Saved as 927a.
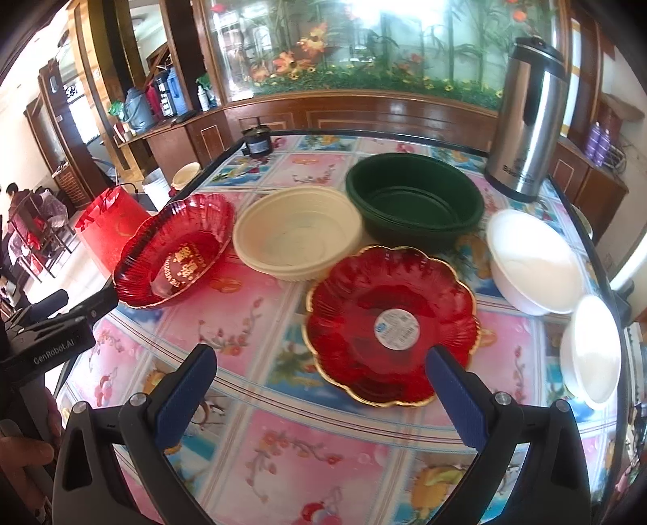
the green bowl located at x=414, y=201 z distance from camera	33.6 centimetres
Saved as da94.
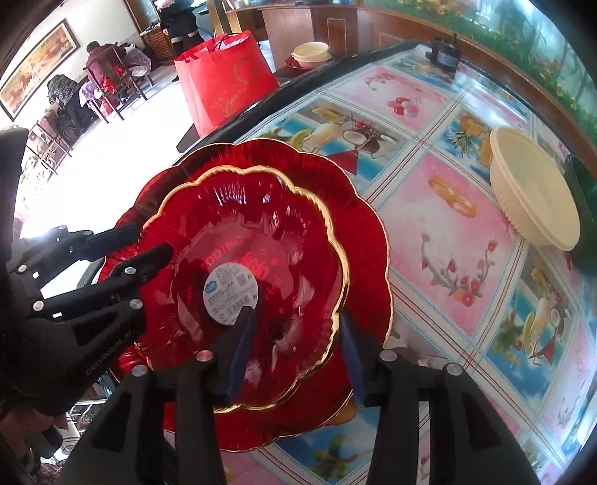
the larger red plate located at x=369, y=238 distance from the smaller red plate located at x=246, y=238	9.1 centimetres
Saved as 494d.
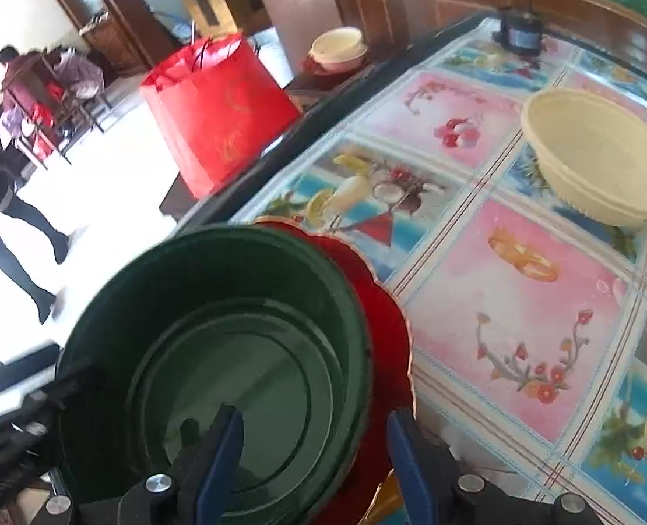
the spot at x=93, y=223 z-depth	166.4 centimetres
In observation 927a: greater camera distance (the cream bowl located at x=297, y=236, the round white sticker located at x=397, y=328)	the cream bowl
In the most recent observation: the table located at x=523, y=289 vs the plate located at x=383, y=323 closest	the plate
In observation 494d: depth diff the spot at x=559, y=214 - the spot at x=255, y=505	7.5 centimetres
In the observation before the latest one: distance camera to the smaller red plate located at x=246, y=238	16.8 centimetres
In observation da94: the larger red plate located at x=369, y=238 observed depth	11.9 centimetres
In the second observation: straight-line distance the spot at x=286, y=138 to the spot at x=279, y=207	10.0 centimetres
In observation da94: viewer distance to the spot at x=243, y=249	16.7 centimetres
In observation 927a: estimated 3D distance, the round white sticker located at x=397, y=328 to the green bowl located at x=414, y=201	20.3 centimetres
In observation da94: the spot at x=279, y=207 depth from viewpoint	15.3 centimetres
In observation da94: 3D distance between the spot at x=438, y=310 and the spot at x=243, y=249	15.0 centimetres
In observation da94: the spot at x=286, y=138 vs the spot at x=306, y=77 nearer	the spot at x=286, y=138
